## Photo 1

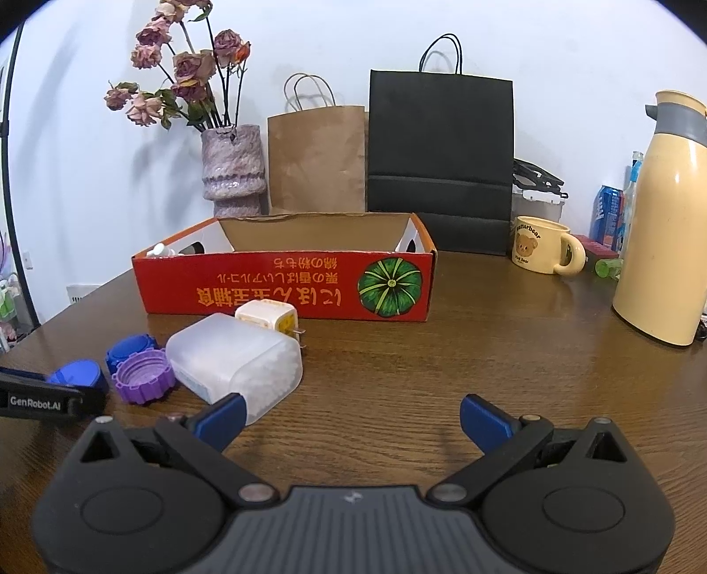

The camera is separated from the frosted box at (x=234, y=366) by 18.6cm.
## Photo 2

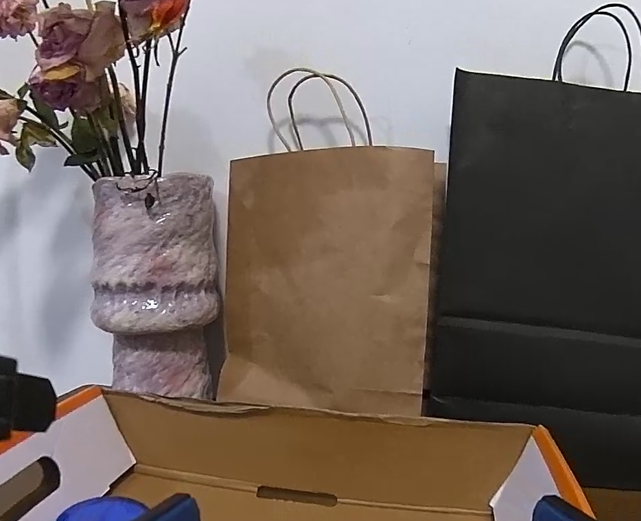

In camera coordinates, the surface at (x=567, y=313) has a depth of 35.1cm.
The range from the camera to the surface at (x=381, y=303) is 43.2cm.
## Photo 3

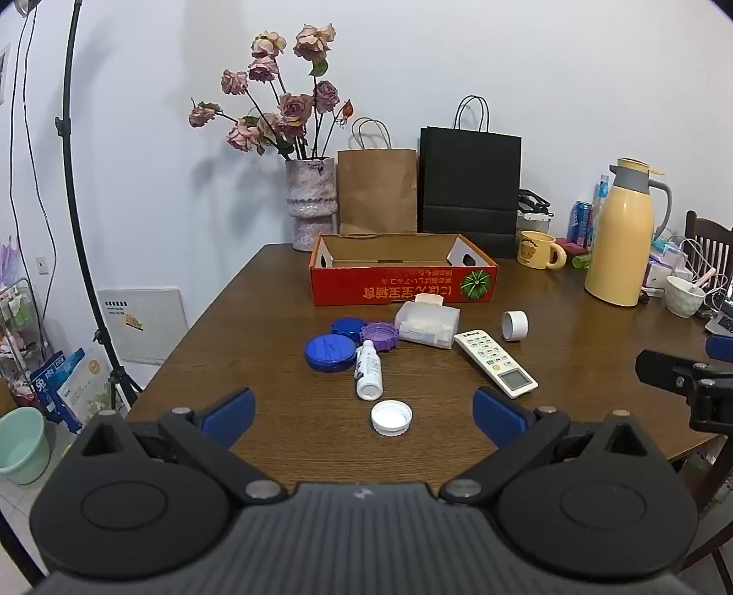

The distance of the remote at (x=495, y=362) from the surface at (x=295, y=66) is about 87.0cm.
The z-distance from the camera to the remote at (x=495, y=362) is 40.3cm.
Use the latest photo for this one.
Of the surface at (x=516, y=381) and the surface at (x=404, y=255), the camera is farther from the surface at (x=404, y=255).
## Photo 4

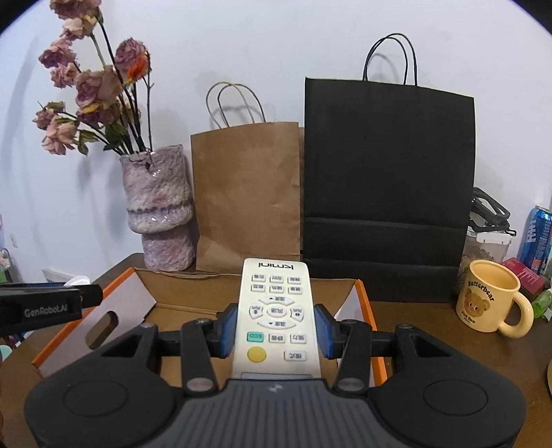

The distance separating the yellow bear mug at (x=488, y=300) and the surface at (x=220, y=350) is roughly 35.4cm.
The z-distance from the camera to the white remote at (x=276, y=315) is 13.3cm.
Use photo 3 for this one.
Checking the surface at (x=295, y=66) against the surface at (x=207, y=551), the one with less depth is the surface at (x=207, y=551).
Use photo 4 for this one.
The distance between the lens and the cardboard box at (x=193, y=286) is 34.3cm.
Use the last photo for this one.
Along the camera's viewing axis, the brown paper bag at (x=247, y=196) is 40.9cm out.
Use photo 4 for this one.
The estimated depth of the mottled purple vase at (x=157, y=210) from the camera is 40.5cm.
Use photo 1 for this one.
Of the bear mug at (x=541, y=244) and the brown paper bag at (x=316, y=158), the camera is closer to the bear mug.
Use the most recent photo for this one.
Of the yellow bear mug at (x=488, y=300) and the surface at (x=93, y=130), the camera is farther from the surface at (x=93, y=130).
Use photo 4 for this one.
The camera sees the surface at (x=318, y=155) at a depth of 32.4cm.
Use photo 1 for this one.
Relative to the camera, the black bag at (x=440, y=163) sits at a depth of 49.3cm.
